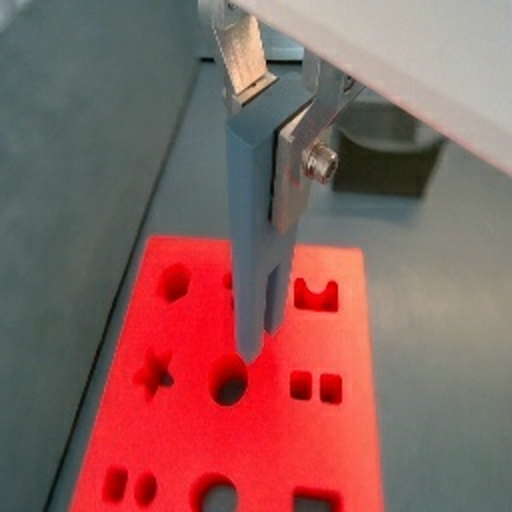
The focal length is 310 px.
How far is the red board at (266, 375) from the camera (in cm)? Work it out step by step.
Real size ≈ 22.7 cm
Edge pixels: (111, 375), (371, 375)
Size in pixels = 371 - 111 = 260 px
Depth = focal length · real size / size in pixels = 310 · 22.7 / 260 = 27.1 cm
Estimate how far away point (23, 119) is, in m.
0.315
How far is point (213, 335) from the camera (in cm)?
28.9
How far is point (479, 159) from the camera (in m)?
0.433
